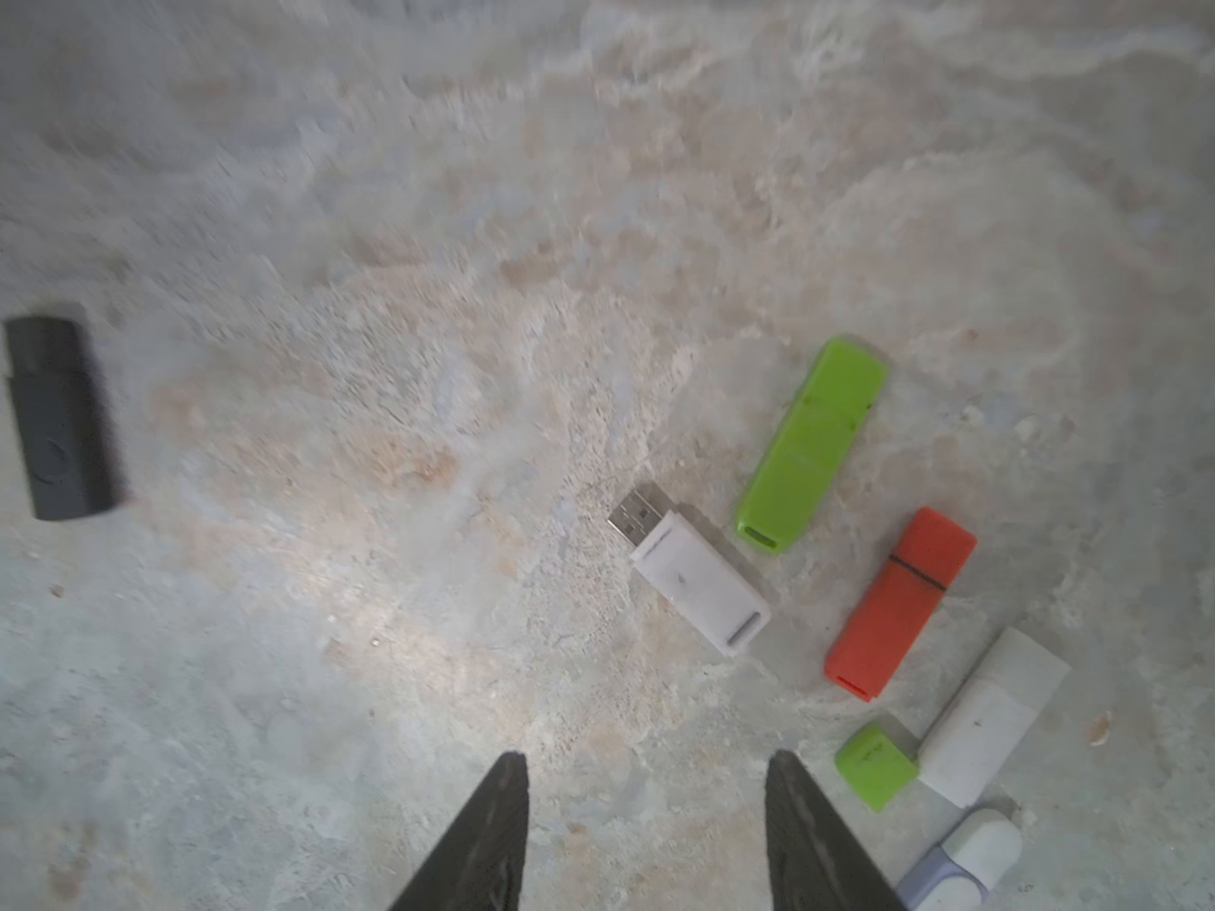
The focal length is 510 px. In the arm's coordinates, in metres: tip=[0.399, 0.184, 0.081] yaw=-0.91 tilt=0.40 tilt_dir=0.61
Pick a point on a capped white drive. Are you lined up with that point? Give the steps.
Capped white drive: pixel (989, 718)
Going straight down, the gripper lands at: (644, 639)
Offset right in the image ~ 0.104 m
Offset up in the image ~ -0.020 m
Image right, in the arm's axes = (cos(yaw), sin(yaw)) = (cos(-0.91), sin(-0.91)) = (0.614, -0.790)
Image up, in the arm's axes = (-sin(yaw), cos(yaw)) = (0.790, 0.614)
Move = offset right * image right + offset up * image up = 0.104 * (0.614, -0.790) + (-0.020) * (0.790, 0.614) = (0.048, -0.094) m
New position = tip + move = (0.399, 0.184) + (0.048, -0.094) = (0.447, 0.090) m
Distance to move = sqrt(0.048**2 + (-0.094)**2) = 0.106 m
Lined up (within 0.02 m)? 0.106 >= 0.02, so no
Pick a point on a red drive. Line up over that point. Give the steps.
Red drive: pixel (899, 603)
Going straight down, the gripper lands at: (644, 639)
Offset right in the image ~ 0.076 m
Offset up in the image ~ 0.013 m
Image right, in the arm's axes = (cos(yaw), sin(yaw)) = (cos(-0.91), sin(-0.91)) = (0.614, -0.790)
Image up, in the arm's axes = (-sin(yaw), cos(yaw)) = (0.790, 0.614)
Move = offset right * image right + offset up * image up = 0.076 * (0.614, -0.790) + 0.013 * (0.790, 0.614) = (0.057, -0.052) m
New position = tip + move = (0.399, 0.184) + (0.057, -0.052) = (0.456, 0.132) m
Distance to move = sqrt(0.057**2 + (-0.052)**2) = 0.077 m
Lined up already (within 0.02 m)? 0.077 >= 0.02, so no
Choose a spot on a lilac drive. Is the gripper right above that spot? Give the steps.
Lilac drive: pixel (963, 860)
Going straight down, the gripper lands at: (644, 639)
Offset right in the image ~ 0.100 m
Offset up in the image ~ -0.064 m
Image right, in the arm's axes = (cos(yaw), sin(yaw)) = (cos(-0.91), sin(-0.91)) = (0.614, -0.790)
Image up, in the arm's axes = (-sin(yaw), cos(yaw)) = (0.790, 0.614)
Move = offset right * image right + offset up * image up = 0.100 * (0.614, -0.790) + (-0.064) * (0.790, 0.614) = (0.011, -0.118) m
New position = tip + move = (0.399, 0.184) + (0.011, -0.118) = (0.410, 0.066) m
Distance to move = sqrt(0.011**2 + (-0.118)**2) = 0.119 m
Lined up (within 0.02 m)? 0.119 >= 0.02, so no
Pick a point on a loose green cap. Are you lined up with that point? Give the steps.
Loose green cap: pixel (877, 767)
Going straight down, the gripper lands at: (644, 639)
Offset right in the image ~ 0.071 m
Offset up in the image ~ -0.035 m
Image right, in the arm's axes = (cos(yaw), sin(yaw)) = (cos(-0.91), sin(-0.91)) = (0.614, -0.790)
Image up, in the arm's axes = (-sin(yaw), cos(yaw)) = (0.790, 0.614)
Move = offset right * image right + offset up * image up = 0.071 * (0.614, -0.790) + (-0.035) * (0.790, 0.614) = (0.016, -0.078) m
New position = tip + move = (0.399, 0.184) + (0.016, -0.078) = (0.415, 0.106) m
Distance to move = sqrt(0.016**2 + (-0.078)**2) = 0.080 m
Lined up (within 0.02 m)? 0.080 >= 0.02, so no
